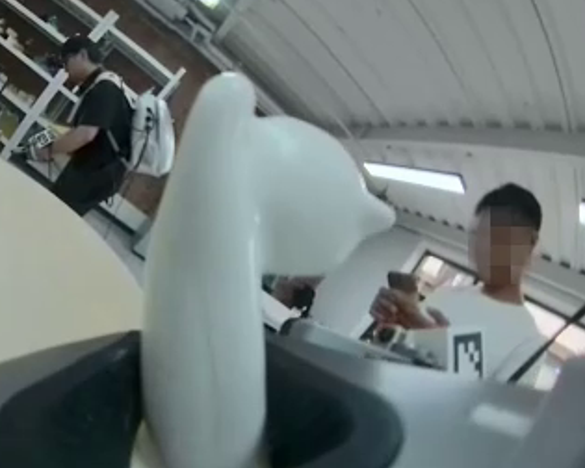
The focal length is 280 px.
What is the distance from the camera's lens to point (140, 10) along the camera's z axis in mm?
2336

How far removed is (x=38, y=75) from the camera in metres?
1.814

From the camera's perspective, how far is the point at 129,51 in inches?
89.47

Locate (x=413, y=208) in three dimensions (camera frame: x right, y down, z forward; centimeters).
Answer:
(176.2, -33.1, 423.9)

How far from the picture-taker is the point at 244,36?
272.9cm

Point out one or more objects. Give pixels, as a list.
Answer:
- soap dish (218, 275)

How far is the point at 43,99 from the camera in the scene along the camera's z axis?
66.51 inches

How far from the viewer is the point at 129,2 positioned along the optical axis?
7.311ft

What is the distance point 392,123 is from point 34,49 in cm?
391.3

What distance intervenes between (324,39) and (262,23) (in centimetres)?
69.3

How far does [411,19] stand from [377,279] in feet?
10.720

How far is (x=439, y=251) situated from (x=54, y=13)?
558.1 cm

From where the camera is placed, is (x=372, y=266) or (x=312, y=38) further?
(x=372, y=266)

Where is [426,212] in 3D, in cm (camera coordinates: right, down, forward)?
(186.6, -26.1, 403.9)

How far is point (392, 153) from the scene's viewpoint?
3.273 meters

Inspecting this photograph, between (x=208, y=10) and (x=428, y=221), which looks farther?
(x=428, y=221)

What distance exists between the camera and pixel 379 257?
4364 millimetres
